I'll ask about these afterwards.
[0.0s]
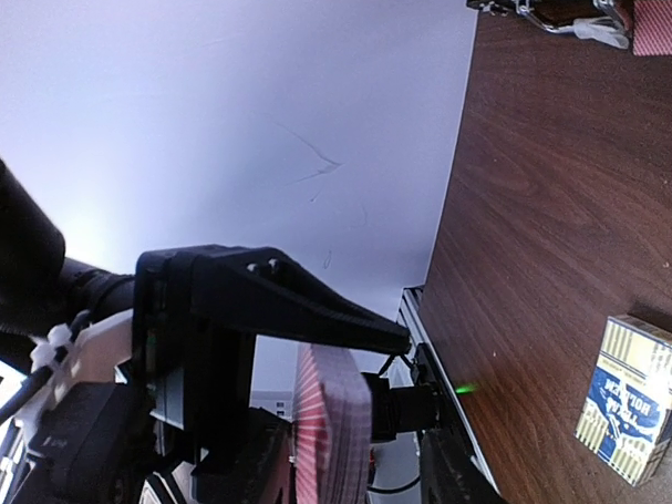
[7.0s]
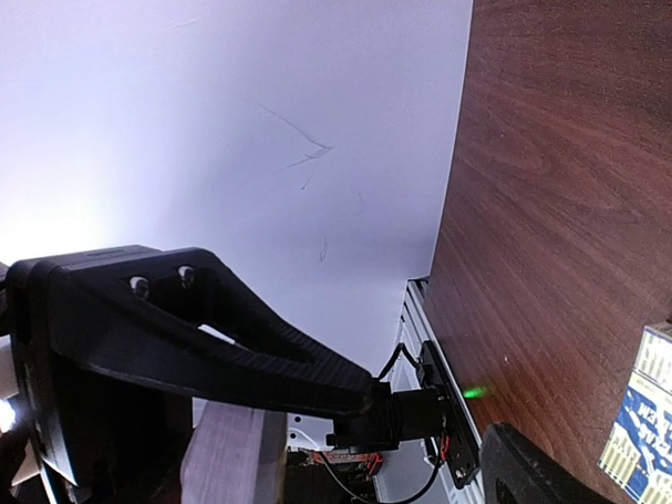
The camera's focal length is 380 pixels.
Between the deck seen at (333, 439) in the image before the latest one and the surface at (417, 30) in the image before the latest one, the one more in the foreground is the deck seen at (333, 439) in the image before the latest one.
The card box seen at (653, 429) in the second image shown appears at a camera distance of 12.3 cm.
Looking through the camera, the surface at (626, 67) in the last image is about 15.4 cm away.
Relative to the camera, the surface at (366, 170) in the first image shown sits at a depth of 51.3 cm.
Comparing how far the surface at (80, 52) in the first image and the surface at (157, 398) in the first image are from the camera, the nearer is the surface at (157, 398) in the first image.
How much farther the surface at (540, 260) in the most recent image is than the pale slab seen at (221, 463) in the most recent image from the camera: 19.2 cm.
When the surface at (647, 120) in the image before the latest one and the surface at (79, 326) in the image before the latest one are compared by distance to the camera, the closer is the surface at (79, 326) in the image before the latest one.
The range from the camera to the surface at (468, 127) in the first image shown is 41.7 cm.
